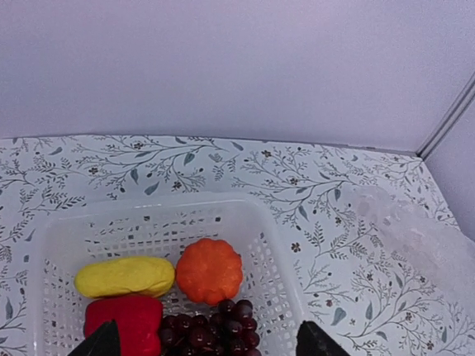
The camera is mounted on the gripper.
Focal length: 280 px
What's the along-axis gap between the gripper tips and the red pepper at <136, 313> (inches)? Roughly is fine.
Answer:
About 5in along the axis.
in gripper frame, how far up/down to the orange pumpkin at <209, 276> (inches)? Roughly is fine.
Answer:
The gripper should go 5in down.
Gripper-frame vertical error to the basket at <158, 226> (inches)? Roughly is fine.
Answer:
The gripper's vertical error to the basket at <158, 226>, expressed in its own frame, is 3in down.
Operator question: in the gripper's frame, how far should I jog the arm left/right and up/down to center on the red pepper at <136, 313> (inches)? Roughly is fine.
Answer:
It's 3in to the left and 5in down in the gripper's frame.
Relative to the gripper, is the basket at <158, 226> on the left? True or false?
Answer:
True
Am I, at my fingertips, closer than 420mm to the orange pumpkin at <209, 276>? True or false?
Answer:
True
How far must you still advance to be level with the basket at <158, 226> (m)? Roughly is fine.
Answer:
The basket at <158, 226>: 0.20m.
